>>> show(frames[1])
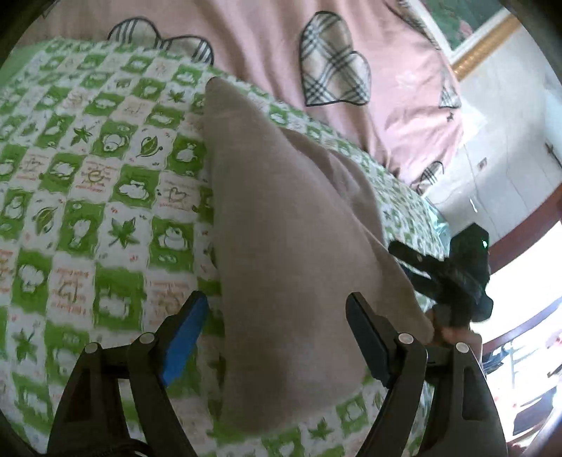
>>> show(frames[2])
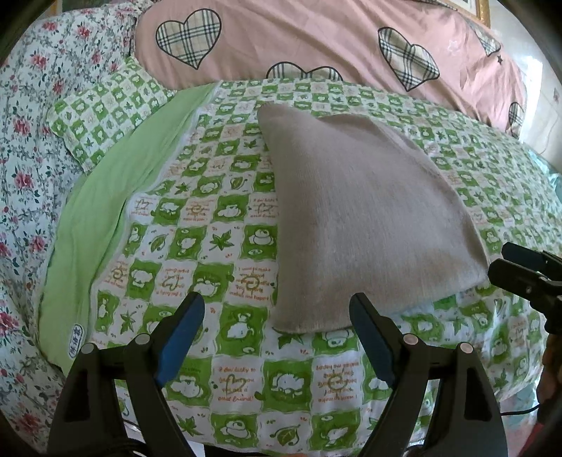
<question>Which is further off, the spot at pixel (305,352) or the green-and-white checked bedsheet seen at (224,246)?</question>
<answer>The green-and-white checked bedsheet seen at (224,246).</answer>
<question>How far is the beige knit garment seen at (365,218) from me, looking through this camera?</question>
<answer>Roughly 16.3 centimeters.</answer>
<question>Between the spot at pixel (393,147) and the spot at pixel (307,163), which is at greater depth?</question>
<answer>The spot at pixel (393,147).</answer>
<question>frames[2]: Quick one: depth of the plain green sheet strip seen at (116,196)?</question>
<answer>Roughly 26.9 centimeters.</answer>
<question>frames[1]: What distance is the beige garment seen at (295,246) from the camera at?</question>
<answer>Roughly 14.8 centimeters.</answer>
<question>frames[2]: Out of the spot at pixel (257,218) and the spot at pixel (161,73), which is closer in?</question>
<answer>The spot at pixel (257,218).</answer>
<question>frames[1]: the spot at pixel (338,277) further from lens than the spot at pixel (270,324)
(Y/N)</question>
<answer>Y.</answer>
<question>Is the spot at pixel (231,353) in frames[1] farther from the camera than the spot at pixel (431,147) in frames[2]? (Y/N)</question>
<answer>N.</answer>
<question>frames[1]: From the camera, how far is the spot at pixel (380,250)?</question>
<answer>Roughly 21.5 centimeters.</answer>
